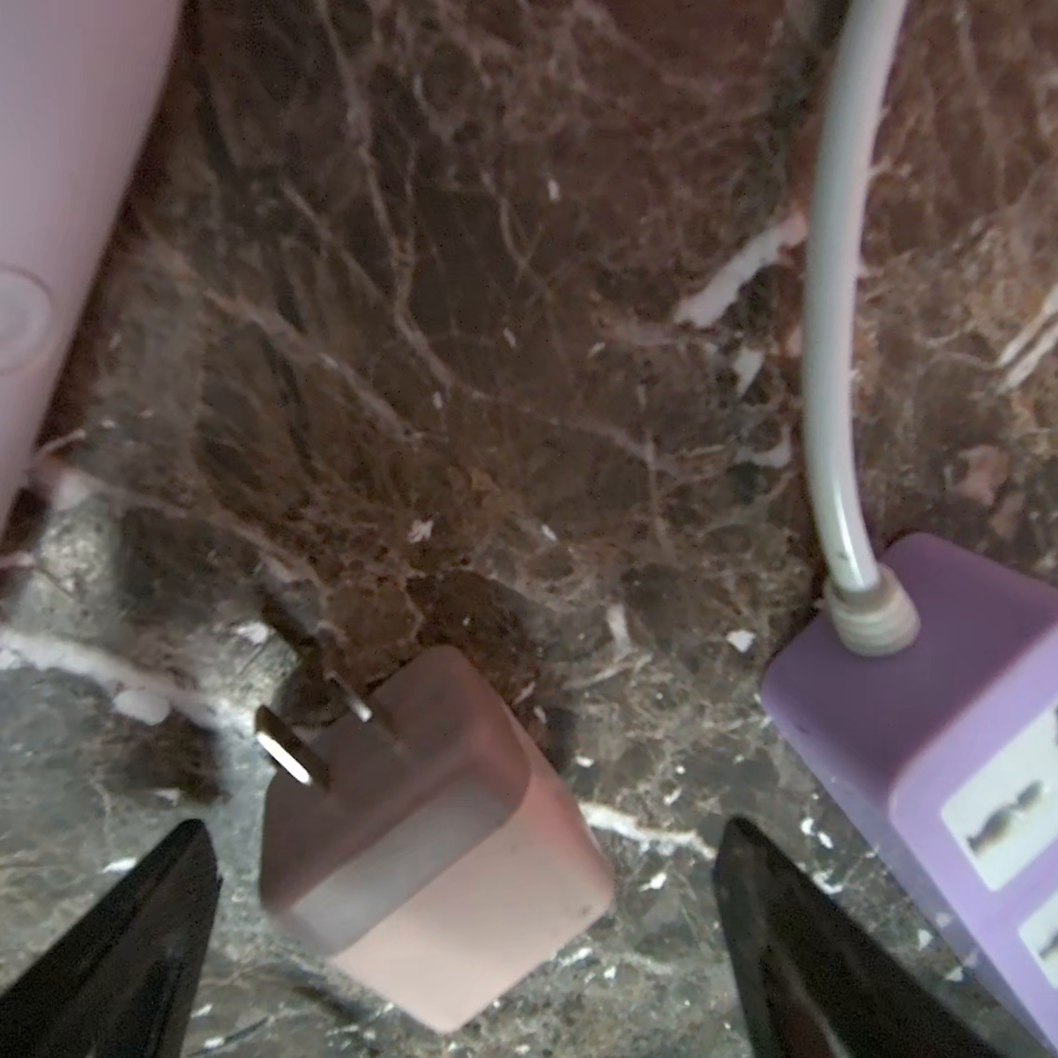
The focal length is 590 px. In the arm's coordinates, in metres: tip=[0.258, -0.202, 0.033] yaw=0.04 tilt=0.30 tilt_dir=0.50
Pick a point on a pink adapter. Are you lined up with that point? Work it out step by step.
Pink adapter: pixel (434, 843)
Going straight down, the gripper lands at: (460, 848)
Offset right in the image ≈ -0.006 m
Offset up in the image ≈ 0.010 m
Image right, in the arm's axes = (cos(yaw), sin(yaw)) = (cos(0.04), sin(0.04)) = (0.999, 0.040)
Image up, in the arm's axes = (-sin(yaw), cos(yaw)) = (-0.040, 0.999)
Move = offset right * image right + offset up * image up = -0.006 * (0.999, 0.040) + 0.010 * (-0.040, 0.999) = (-0.006, 0.010) m
New position = tip + move = (0.258, -0.202) + (-0.006, 0.010) = (0.252, -0.192) m
Distance to move = sqrt((-0.006)^2 + 0.010^2) = 0.012 m
Lined up (within 0.02 m)? 0.012 < 0.02, so yes
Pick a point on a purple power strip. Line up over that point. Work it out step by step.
Purple power strip: pixel (1002, 778)
Going straight down, the gripper lands at: (460, 848)
Offset right in the image ≈ 0.095 m
Offset up in the image ≈ 0.003 m
Image right, in the arm's axes = (cos(yaw), sin(yaw)) = (cos(0.04), sin(0.04)) = (0.999, 0.040)
Image up, in the arm's axes = (-sin(yaw), cos(yaw)) = (-0.040, 0.999)
Move = offset right * image right + offset up * image up = 0.095 * (0.999, 0.040) + 0.003 * (-0.040, 0.999) = (0.095, 0.007) m
New position = tip + move = (0.258, -0.202) + (0.095, 0.007) = (0.353, -0.195) m
Distance to move = sqrt(0.095^2 + 0.007^2) = 0.095 m
Lined up already (within 0.02 m)? 0.095 >= 0.02, so no
